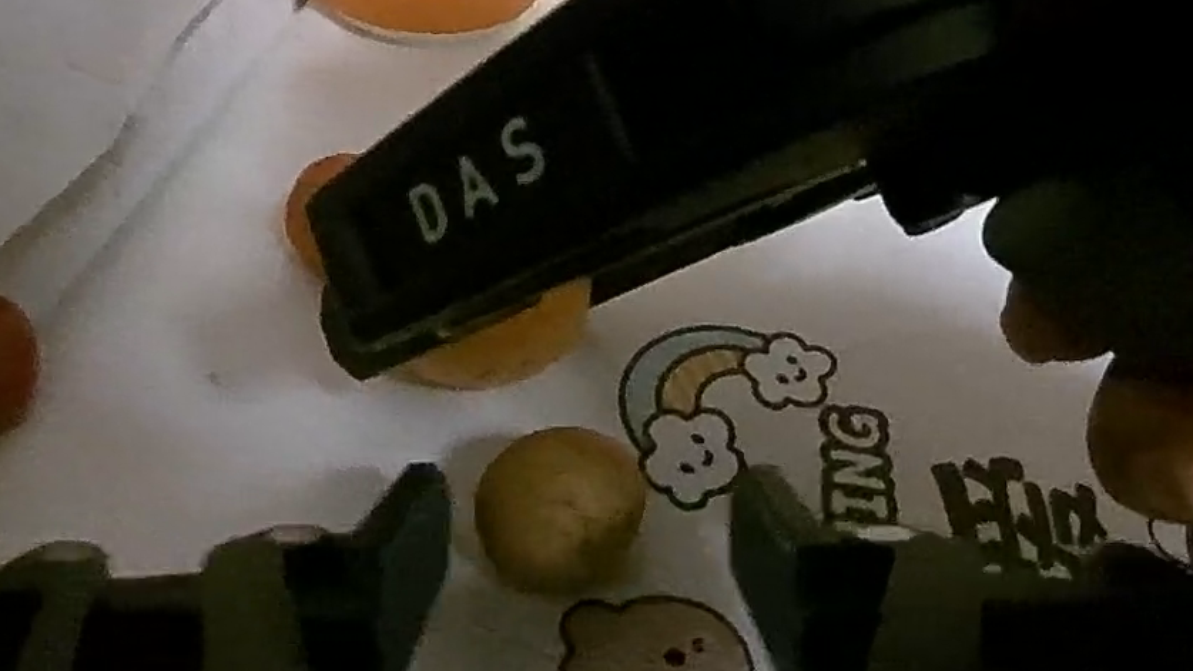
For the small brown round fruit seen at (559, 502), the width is 2.7 centimetres.
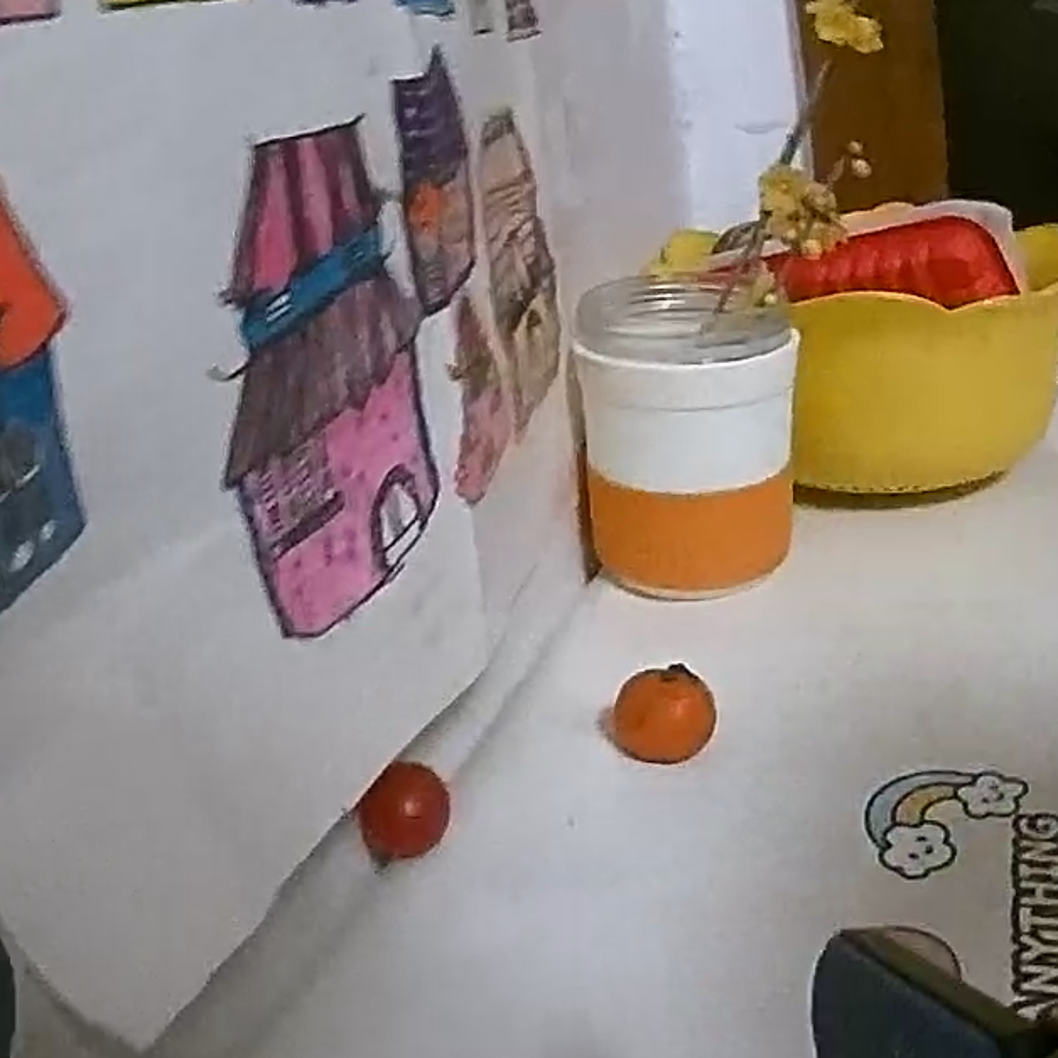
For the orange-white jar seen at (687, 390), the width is 7.4 centimetres.
